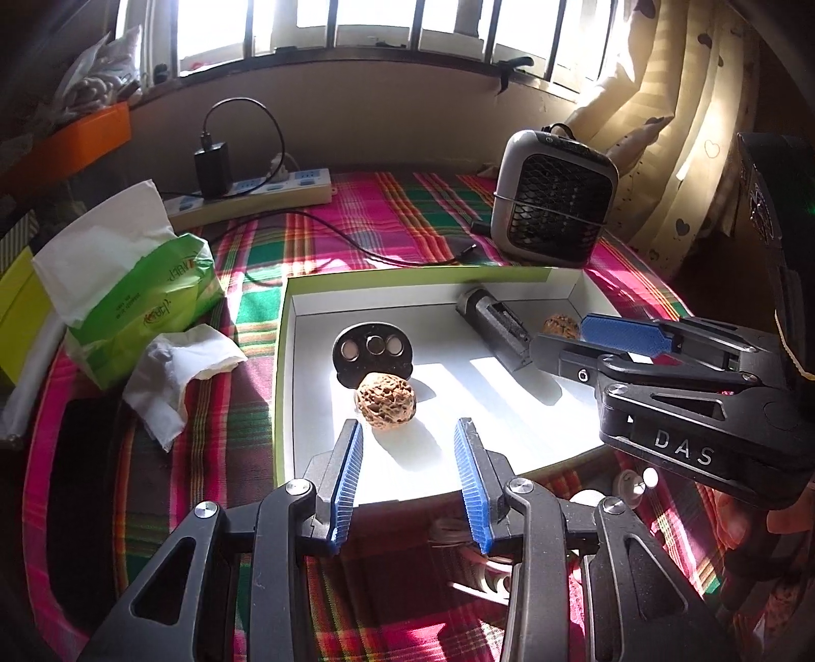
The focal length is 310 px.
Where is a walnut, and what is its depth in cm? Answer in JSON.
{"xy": [386, 403], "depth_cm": 14.9}
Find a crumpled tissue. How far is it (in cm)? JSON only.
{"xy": [179, 369], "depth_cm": 14.6}
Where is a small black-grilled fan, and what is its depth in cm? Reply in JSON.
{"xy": [553, 212], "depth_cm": 24.9}
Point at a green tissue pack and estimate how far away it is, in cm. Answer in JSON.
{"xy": [138, 301], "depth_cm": 16.5}
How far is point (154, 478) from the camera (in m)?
0.127
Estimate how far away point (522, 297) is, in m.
0.247
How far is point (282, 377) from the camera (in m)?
0.153
